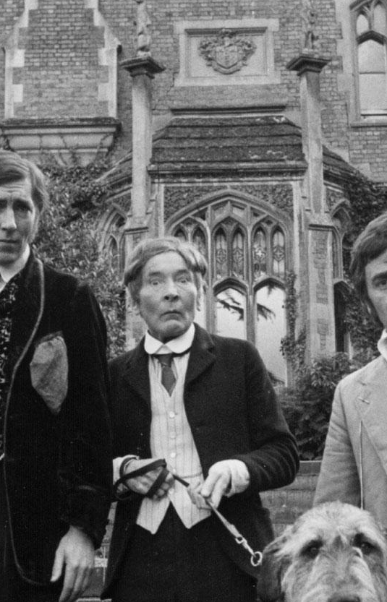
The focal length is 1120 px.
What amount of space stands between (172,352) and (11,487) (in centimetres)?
68

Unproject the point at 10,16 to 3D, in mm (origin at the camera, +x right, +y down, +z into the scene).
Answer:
(-3225, -5020, 20013)

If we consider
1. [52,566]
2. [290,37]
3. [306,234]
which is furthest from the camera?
[290,37]

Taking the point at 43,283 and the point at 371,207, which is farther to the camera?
the point at 371,207

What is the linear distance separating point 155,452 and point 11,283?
27.4 inches

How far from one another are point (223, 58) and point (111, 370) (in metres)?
16.7

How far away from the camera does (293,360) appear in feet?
53.5

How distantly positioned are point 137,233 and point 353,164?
4603 mm

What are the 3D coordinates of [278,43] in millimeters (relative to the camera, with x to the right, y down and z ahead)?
(1501, -4521, 19766)

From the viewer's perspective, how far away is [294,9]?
1994 cm

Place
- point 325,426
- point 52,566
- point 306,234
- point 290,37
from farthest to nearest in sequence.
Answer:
1. point 290,37
2. point 306,234
3. point 325,426
4. point 52,566

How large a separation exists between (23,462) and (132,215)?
1350 centimetres

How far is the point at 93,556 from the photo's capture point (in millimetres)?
3255

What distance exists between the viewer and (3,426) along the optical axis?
3.31 meters

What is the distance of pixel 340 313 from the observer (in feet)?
57.3

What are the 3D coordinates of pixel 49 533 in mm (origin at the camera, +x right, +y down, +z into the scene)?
(-416, 673, 3221)

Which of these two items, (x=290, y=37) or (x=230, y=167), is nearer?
(x=230, y=167)

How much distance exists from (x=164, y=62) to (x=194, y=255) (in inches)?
655

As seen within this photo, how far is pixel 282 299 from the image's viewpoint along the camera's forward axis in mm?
16860

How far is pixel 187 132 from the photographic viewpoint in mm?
17876

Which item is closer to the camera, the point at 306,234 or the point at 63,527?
the point at 63,527

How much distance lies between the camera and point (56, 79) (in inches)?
763

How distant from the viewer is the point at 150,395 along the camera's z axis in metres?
3.59
